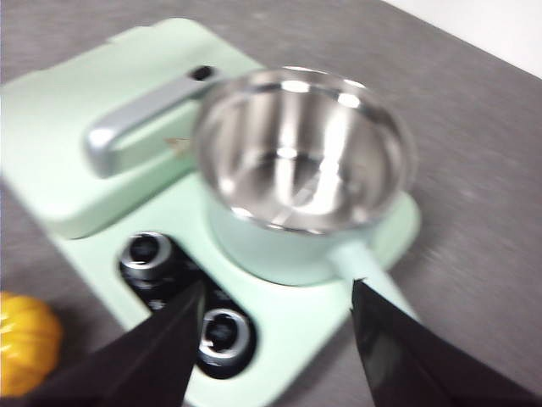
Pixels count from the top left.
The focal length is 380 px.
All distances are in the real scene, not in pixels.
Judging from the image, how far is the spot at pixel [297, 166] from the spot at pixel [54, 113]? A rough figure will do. 220 mm.
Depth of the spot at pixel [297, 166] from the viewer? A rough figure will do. 336 mm.
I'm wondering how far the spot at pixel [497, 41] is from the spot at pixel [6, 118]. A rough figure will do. 649 mm.
